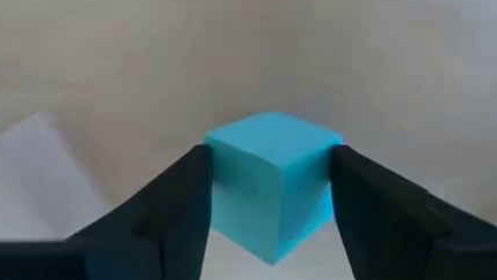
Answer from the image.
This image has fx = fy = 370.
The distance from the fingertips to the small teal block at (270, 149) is 0.011 meters.
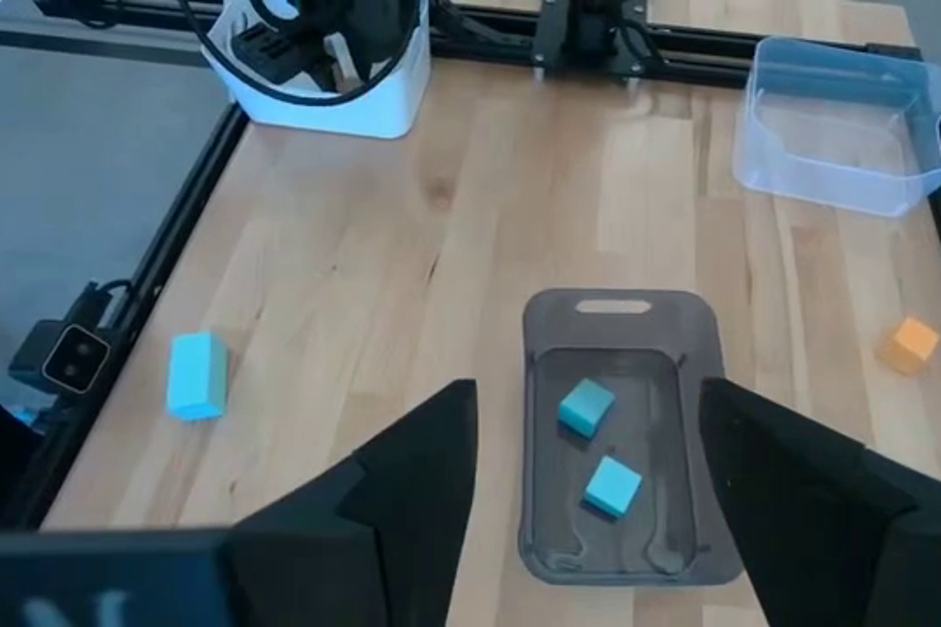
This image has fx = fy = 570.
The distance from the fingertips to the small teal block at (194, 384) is 0.428 meters.
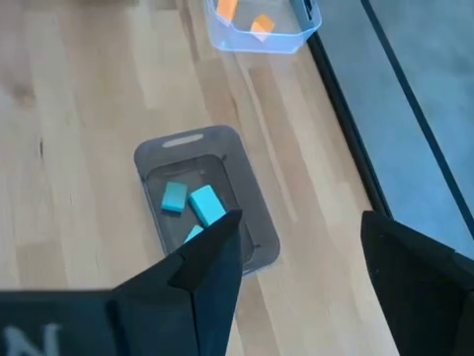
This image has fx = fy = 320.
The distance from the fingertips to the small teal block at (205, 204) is 0.355 meters.
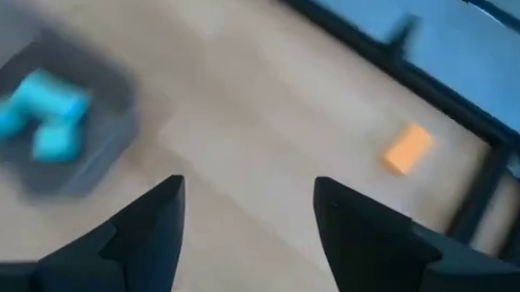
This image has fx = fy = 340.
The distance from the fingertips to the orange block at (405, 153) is 0.330 meters.
